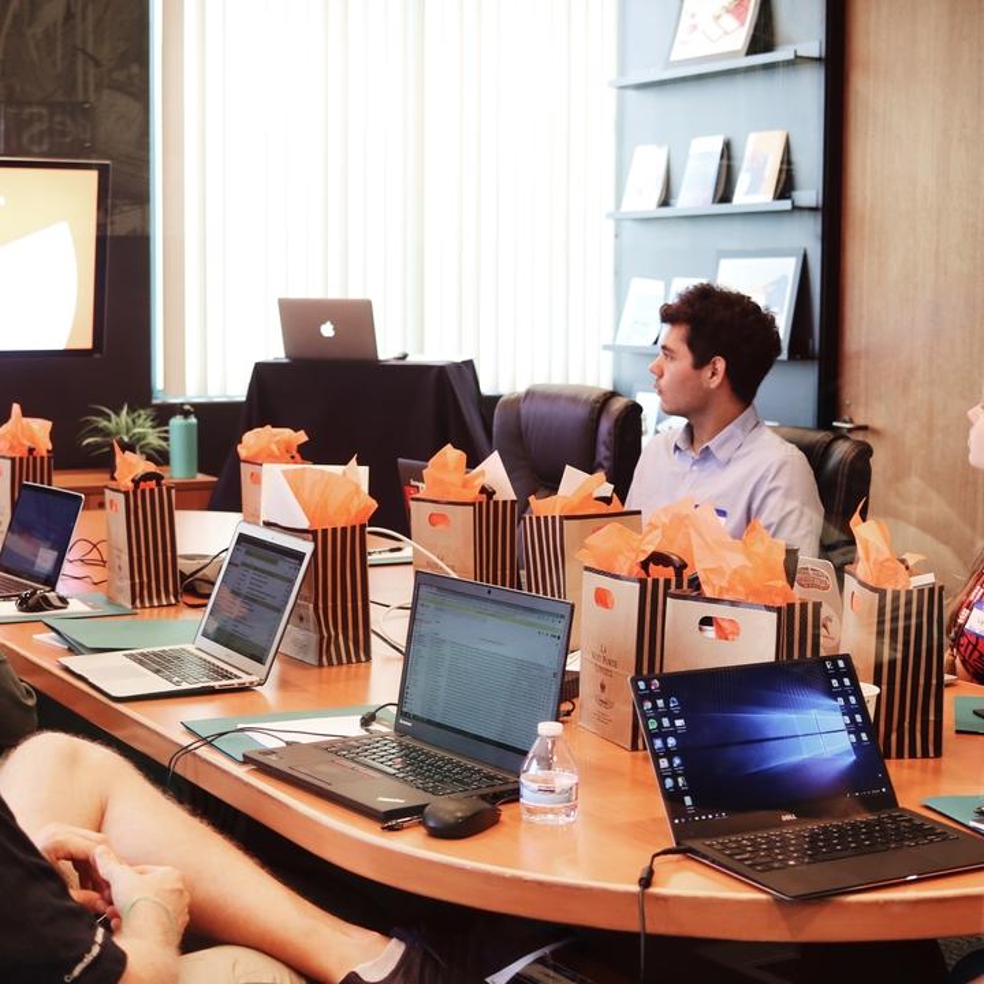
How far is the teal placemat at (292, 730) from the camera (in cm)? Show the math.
Edges: (182, 726), (377, 709)
True size ≈ 28.5 cm
Apparent size = √((377 − 182)² + (726 − 709)²) = 196 px
Focal length ≈ 1540 px
Depth = focal length × true size ÷ apparent size = 1540 × 28.5 ÷ 196 = 223.9 cm
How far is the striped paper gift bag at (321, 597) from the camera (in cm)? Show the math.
Edges: (325, 528), (325, 666)
True size ≈ 23.8 cm
Apparent size = 666 − 528 = 138 px
Depth = focal length × true size ÷ apparent size = 1540 × 23.8 ÷ 138 = 265.6 cm
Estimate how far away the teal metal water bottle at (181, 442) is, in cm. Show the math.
Edges: (182, 405), (183, 479)
True size ≈ 27.7 cm
Apparent size = √((183 − 182)² + (479 − 405)²) = 74 px
Depth = focal length × true size ÷ apparent size = 1540 × 27.7 ÷ 74 = 576.5 cm
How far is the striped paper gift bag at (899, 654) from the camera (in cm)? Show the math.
Edges: (915, 577), (915, 759)
True size ≈ 24.6 cm
Apparent size = 759 − 577 = 182 px
Depth = focal length × true size ÷ apparent size = 1540 × 24.6 ÷ 182 = 208.2 cm
